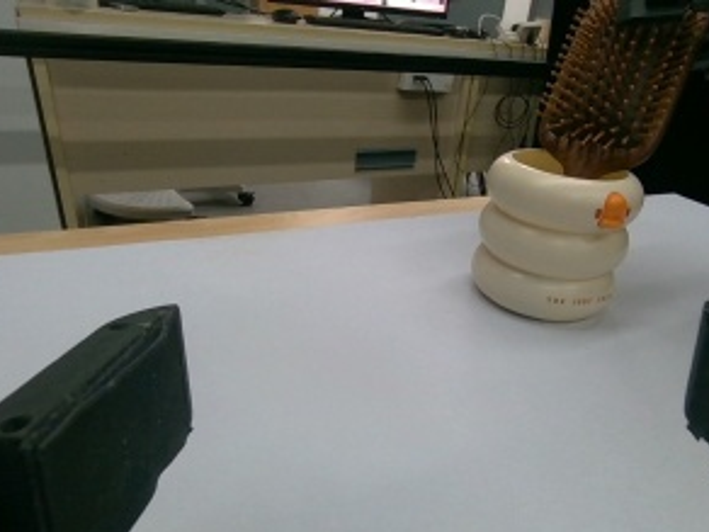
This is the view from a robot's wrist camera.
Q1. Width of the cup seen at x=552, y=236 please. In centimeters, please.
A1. 9.8

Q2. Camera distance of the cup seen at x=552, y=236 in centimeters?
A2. 33.3

